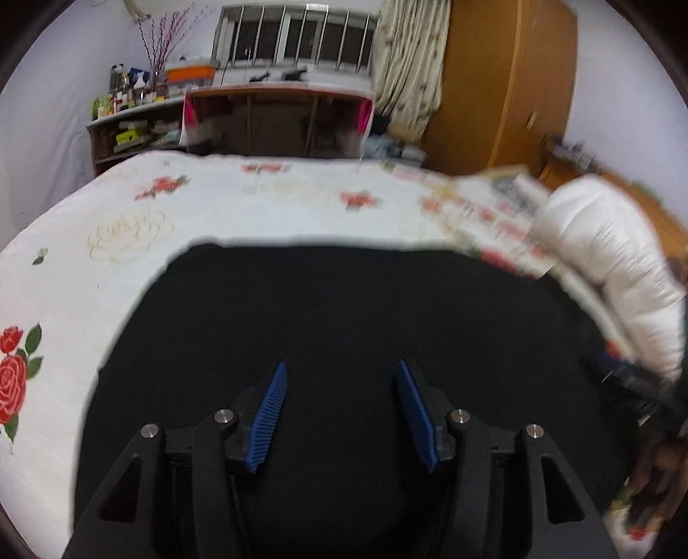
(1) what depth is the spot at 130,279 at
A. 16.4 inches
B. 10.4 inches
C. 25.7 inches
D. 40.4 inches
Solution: B
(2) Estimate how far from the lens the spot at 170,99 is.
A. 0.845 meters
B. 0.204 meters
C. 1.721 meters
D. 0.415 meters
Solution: A
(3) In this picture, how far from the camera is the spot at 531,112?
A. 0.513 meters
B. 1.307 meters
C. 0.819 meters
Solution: C
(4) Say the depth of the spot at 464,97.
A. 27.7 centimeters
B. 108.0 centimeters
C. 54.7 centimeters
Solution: B
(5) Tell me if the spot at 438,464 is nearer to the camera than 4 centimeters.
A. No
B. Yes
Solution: A
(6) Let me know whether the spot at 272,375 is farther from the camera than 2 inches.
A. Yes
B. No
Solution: A
